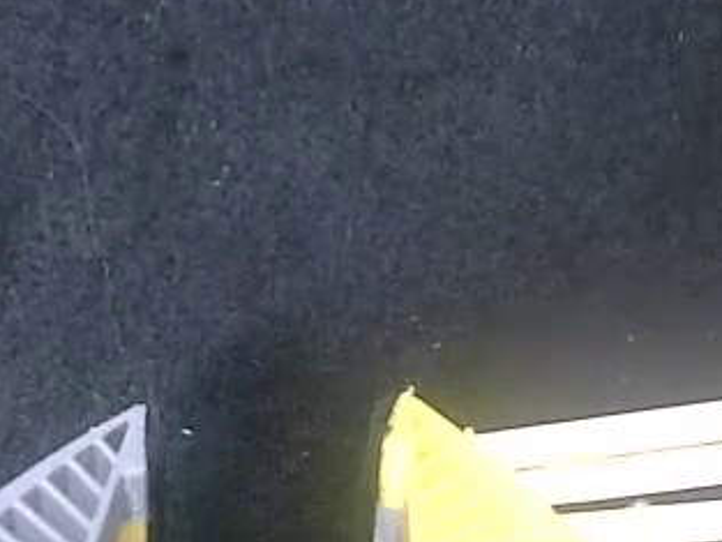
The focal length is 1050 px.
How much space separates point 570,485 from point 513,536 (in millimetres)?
38

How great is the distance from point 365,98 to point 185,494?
59 mm

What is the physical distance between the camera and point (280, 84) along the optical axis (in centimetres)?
14.2

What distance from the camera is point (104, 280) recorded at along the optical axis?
138 millimetres

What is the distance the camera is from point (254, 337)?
5.58 inches

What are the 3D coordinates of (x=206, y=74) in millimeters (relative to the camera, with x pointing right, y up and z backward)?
(-21, 26, -140)

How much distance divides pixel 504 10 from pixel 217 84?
41 millimetres

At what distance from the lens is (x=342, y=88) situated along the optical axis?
0.143m

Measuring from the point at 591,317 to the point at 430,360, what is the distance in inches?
0.92

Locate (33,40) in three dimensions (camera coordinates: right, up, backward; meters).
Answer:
(-0.043, 0.031, -0.136)

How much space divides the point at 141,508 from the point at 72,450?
0.011 m

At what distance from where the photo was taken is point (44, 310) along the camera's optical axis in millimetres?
137

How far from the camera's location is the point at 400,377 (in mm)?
145

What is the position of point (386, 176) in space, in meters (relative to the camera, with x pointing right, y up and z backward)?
(0.003, 0.013, -0.144)

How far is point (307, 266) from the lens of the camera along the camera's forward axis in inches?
5.63

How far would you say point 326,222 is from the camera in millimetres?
143

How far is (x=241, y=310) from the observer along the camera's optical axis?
0.141m

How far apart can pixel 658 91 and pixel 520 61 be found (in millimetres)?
20
